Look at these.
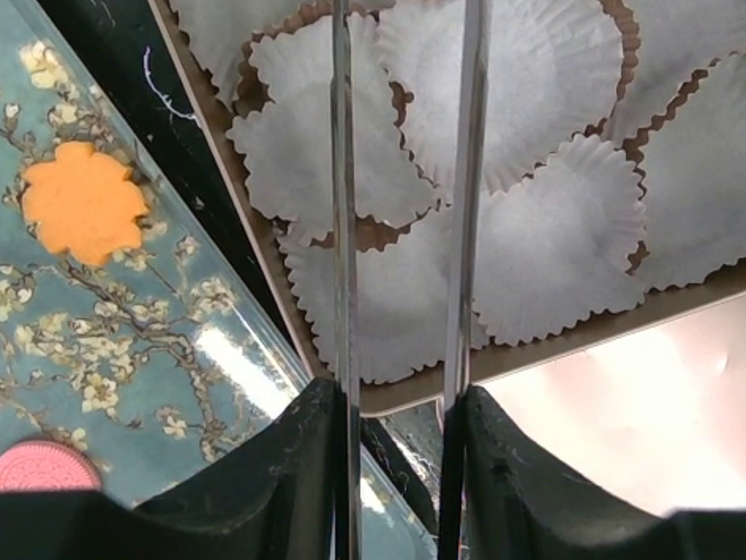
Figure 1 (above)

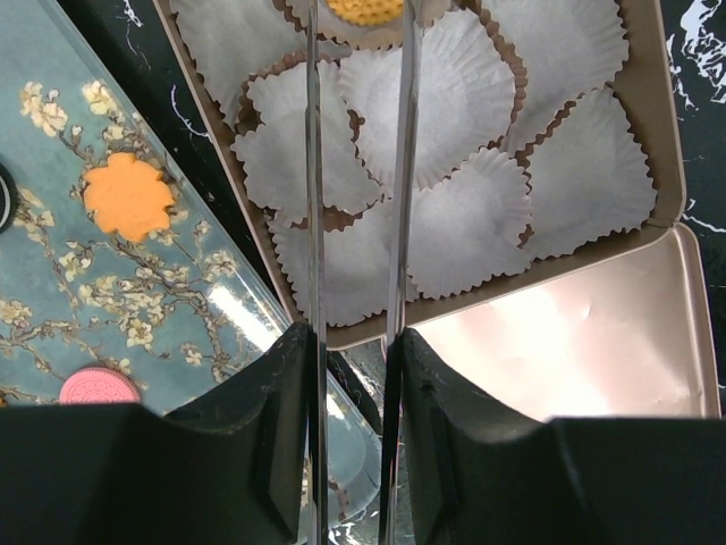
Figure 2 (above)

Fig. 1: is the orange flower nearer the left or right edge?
left
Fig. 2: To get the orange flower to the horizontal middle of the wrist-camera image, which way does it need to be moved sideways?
right
